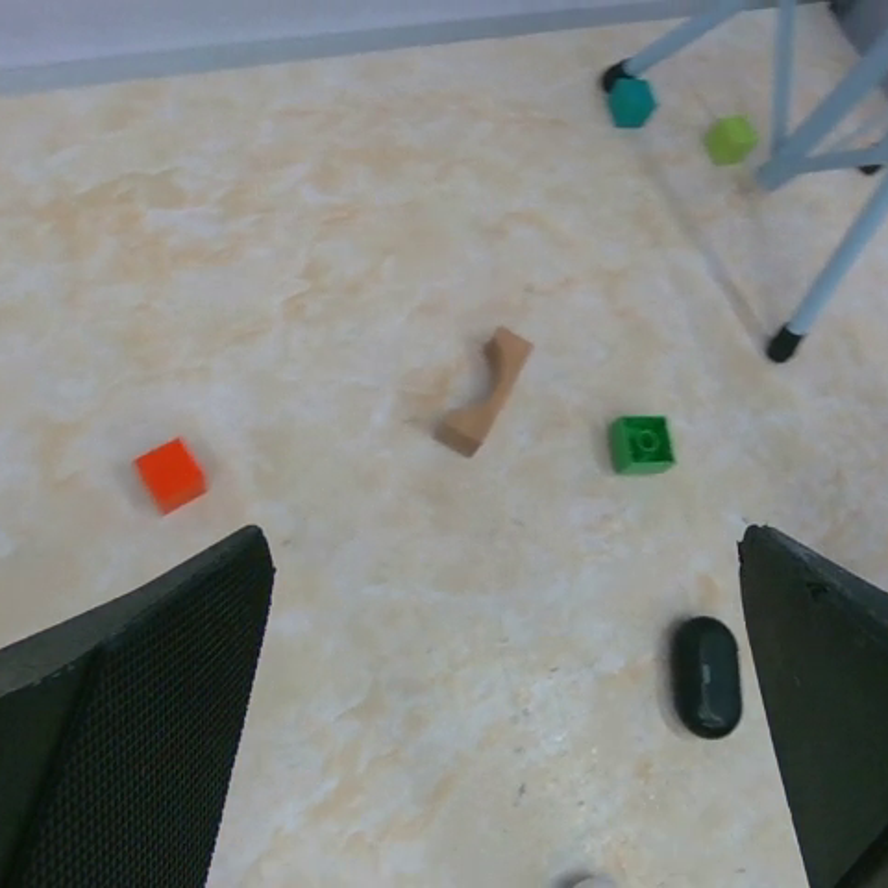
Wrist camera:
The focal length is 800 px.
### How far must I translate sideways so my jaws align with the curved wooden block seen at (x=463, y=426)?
left: 25 mm

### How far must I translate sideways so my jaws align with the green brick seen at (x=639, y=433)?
right: 80 mm

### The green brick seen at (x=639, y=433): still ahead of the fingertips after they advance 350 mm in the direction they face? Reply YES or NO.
NO

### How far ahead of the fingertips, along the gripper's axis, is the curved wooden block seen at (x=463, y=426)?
218 mm

